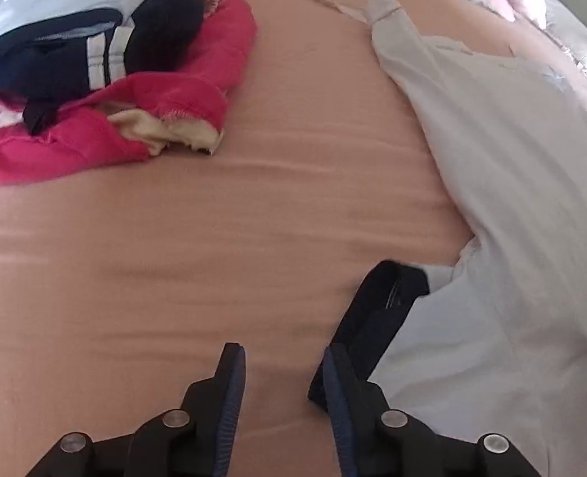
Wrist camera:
Please report the distance between the lens and pixel column 316, row 287. A rough figure will do. around 162 mm
How far apart are pixel column 293, row 242 and pixel column 472, row 137 in real space, point to point? A rough figure will do. around 177 mm
Looking at this photo, what's the depth of pixel column 28, row 276? A rough figure will do. around 136 mm
Figure out whether pixel column 472, row 137 or pixel column 290, row 166 is nearer the camera. pixel column 290, row 166
ok so pixel column 228, row 388 and pixel column 254, row 259, which one is further away from the camera in this shot pixel column 254, row 259
